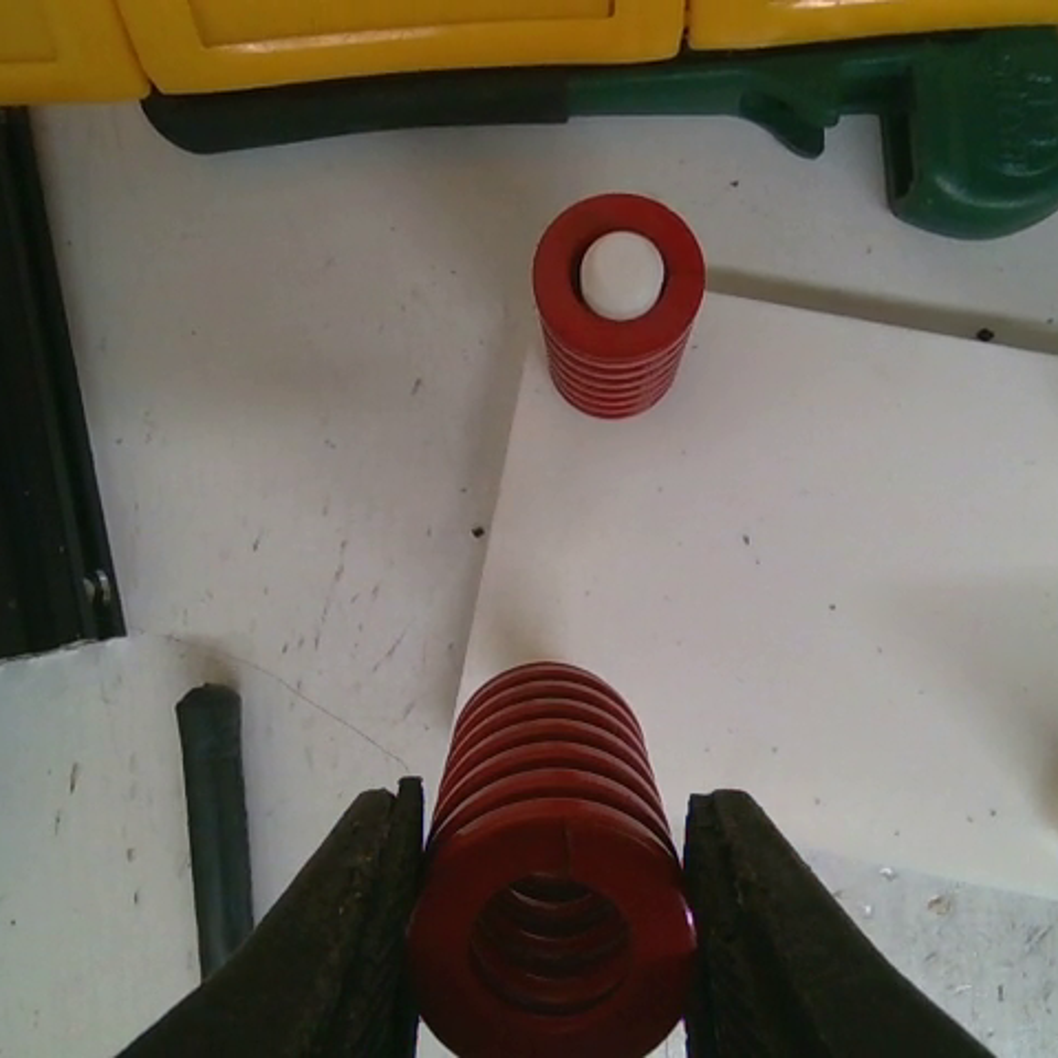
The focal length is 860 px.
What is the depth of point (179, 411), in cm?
21.4
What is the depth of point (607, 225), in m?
0.147
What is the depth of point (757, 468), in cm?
19.6
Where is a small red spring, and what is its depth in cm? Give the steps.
Position in the image: (552, 942)
Opposite edges: (428, 860), (677, 860)
Span in pixels = 677 - 428 = 249 px
Actual span ≈ 2.5 cm
Distance = focal length × actual span / span in pixels = 860 × 2.5 / 249 = 8.6 cm
